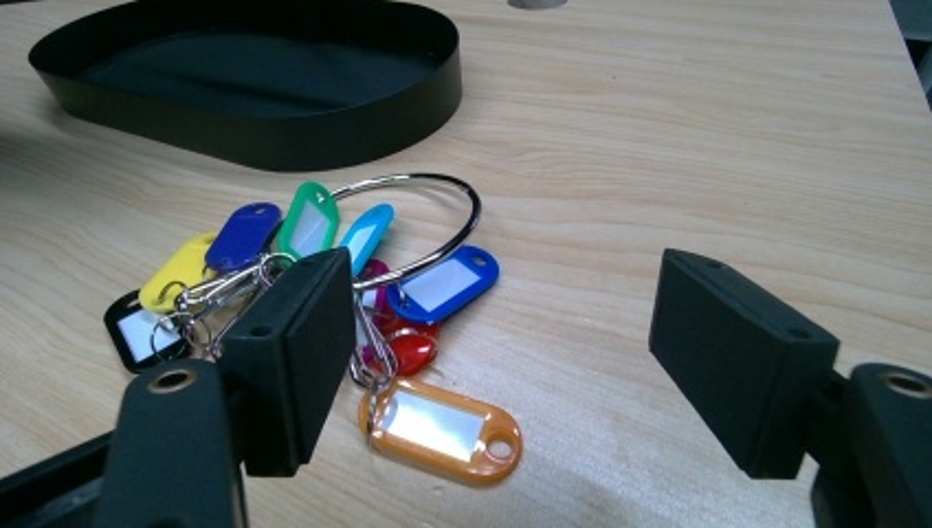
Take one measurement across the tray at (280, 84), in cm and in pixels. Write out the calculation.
True span ≈ 24.4 cm
Edges: (47, 85), (460, 85)
Apparent span = 460 − 47 = 413 px
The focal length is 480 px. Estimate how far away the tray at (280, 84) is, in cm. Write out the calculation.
Depth = focal length × true span ÷ apparent span = 480 × 24.4 ÷ 413 = 28.4 cm
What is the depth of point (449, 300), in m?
0.159
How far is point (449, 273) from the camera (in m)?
0.170
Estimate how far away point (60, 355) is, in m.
0.165
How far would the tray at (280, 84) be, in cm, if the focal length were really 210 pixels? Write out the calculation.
Depth = focal length × true span ÷ apparent span = 210 × 24.4 ÷ 413 = 12.4 cm
